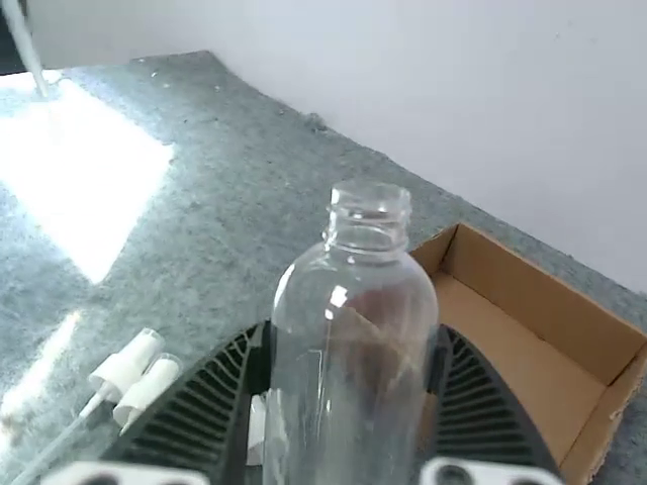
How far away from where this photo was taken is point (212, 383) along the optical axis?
99 mm

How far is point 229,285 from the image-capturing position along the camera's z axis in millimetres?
321

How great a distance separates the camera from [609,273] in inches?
17.79

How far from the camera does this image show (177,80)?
56.1cm

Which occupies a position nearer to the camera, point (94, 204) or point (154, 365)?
point (154, 365)

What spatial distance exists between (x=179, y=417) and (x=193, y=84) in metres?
0.545

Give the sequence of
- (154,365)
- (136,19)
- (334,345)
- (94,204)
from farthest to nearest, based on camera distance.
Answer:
(136,19)
(94,204)
(154,365)
(334,345)

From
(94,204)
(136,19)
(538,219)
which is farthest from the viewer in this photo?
(136,19)

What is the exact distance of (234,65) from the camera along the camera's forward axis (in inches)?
25.85

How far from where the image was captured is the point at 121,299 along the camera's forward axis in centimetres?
29.6

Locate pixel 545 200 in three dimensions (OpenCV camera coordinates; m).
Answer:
(0.218, -0.044, 0.470)

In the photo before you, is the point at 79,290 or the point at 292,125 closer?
the point at 79,290

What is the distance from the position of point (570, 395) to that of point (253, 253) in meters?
0.242

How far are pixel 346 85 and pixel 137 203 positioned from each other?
11.84 inches

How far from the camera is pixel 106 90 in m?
0.507

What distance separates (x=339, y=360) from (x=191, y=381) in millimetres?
34

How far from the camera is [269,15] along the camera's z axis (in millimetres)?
581

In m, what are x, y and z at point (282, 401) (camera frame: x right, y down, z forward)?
(-0.013, 0.042, 0.122)

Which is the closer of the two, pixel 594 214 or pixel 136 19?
pixel 594 214

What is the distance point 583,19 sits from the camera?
0.386 m

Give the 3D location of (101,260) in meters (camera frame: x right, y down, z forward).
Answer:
(-0.160, 0.012, 0.318)

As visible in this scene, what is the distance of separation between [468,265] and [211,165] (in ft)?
0.827

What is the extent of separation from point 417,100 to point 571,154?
0.555 ft
